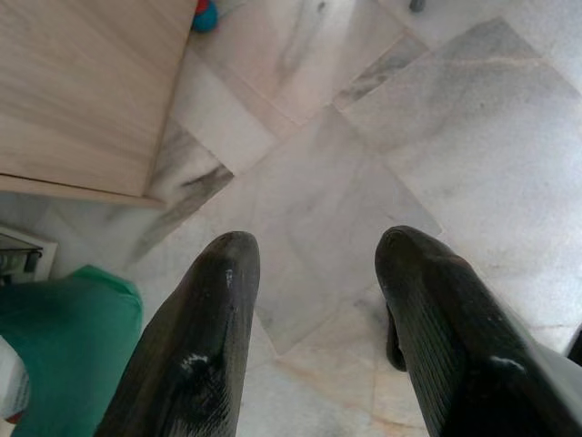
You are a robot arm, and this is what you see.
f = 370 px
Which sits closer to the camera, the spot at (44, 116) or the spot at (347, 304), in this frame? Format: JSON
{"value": "spot at (44, 116)"}

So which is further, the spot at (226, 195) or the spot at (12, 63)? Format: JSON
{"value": "spot at (226, 195)"}

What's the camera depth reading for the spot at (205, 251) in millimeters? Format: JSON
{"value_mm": 89}

